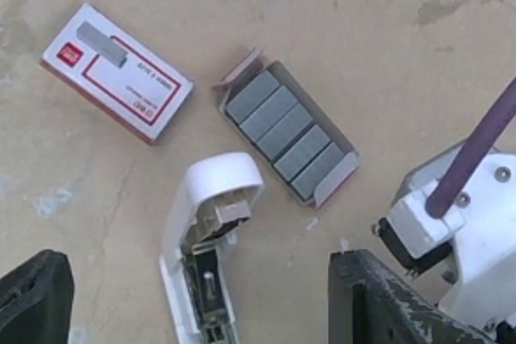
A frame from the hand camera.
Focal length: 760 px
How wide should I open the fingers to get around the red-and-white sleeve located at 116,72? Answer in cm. 3.7 cm
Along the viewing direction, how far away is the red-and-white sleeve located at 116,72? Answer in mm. 374 mm
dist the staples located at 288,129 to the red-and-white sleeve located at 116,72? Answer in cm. 9.6 cm
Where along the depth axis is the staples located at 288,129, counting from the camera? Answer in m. 0.405 m
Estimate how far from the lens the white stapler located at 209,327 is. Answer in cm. 35.8 cm
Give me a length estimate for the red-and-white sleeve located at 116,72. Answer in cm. 7.0 cm
